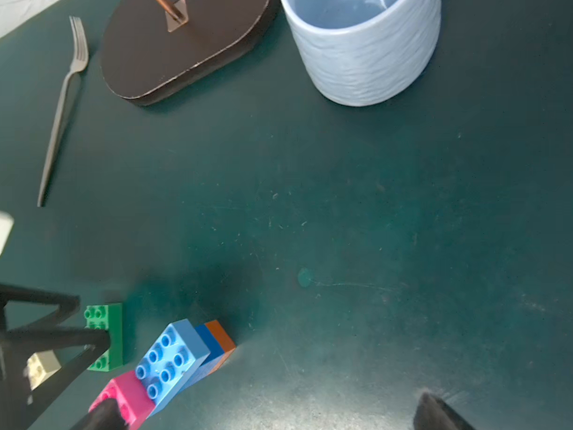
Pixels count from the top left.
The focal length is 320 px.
[INFO] fingertip-to-pink brick at pixel column 125, row 388 distance: 17.6 centimeters.
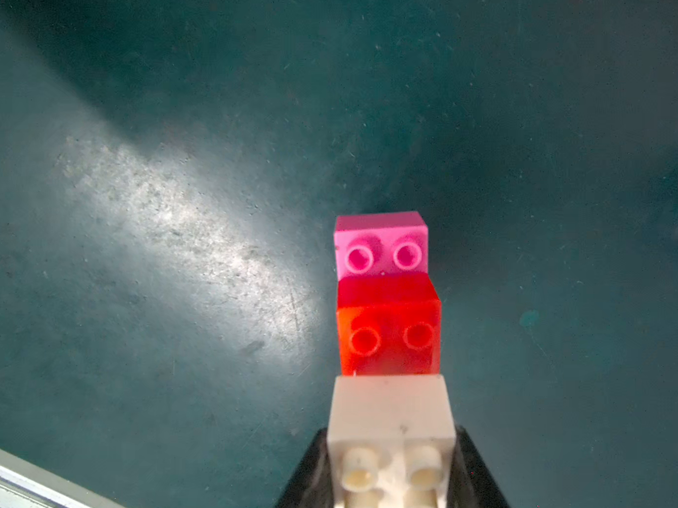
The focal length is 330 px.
[INFO] fingertip-to-pink brick distance: 6.0 centimeters.
